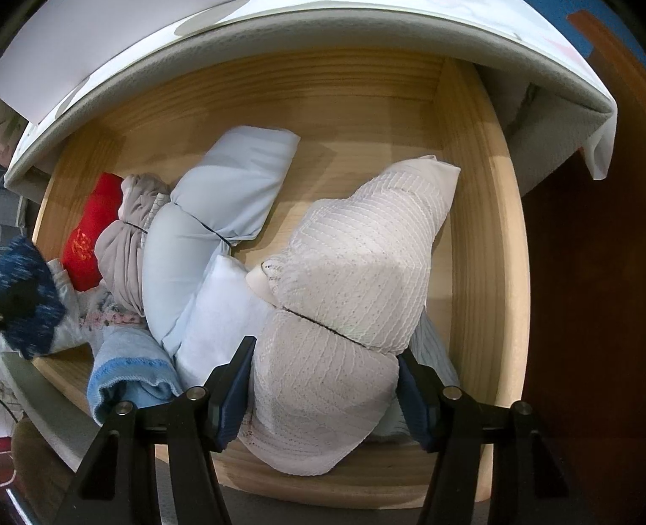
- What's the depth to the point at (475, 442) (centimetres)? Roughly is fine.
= 5
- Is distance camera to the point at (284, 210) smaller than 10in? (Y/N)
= Y
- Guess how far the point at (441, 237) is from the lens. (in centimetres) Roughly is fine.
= 18
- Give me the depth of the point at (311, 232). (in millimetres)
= 103
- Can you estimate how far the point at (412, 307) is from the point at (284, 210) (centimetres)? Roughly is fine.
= 12
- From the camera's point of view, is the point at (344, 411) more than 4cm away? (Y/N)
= Y
